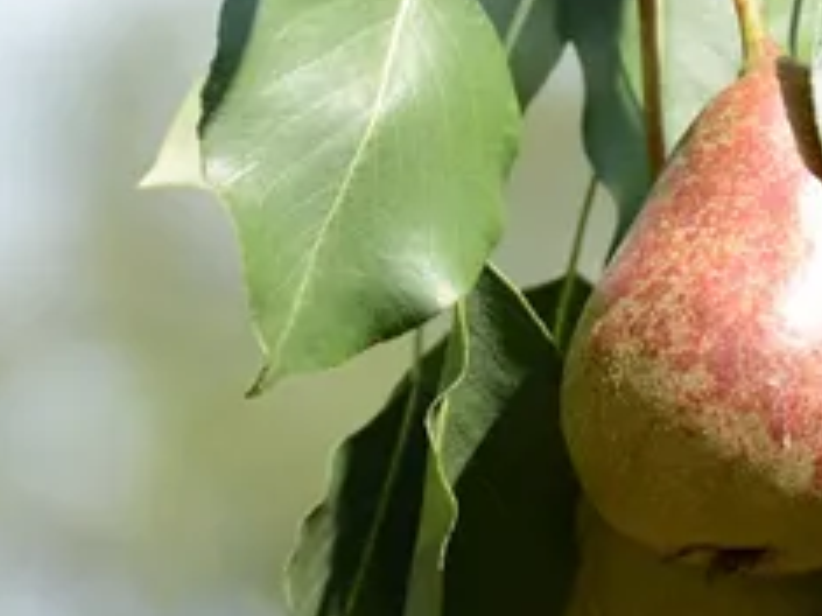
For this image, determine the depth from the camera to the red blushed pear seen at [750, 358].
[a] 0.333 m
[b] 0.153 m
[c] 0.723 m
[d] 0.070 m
[c]
